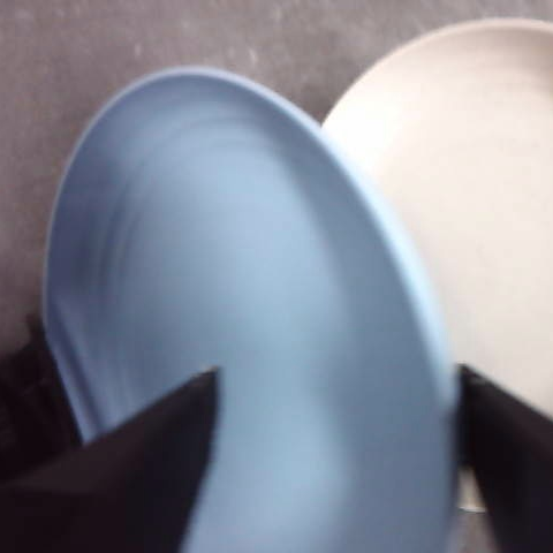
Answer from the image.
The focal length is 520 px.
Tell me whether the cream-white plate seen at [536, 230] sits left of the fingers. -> No.
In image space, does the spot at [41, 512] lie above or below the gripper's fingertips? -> Below.
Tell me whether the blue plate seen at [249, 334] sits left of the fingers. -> Yes.
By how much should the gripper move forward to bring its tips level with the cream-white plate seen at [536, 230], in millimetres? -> 101 mm.
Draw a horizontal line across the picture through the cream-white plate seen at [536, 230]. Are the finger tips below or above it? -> Below.
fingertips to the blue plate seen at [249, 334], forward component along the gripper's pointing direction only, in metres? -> 0.042 m.
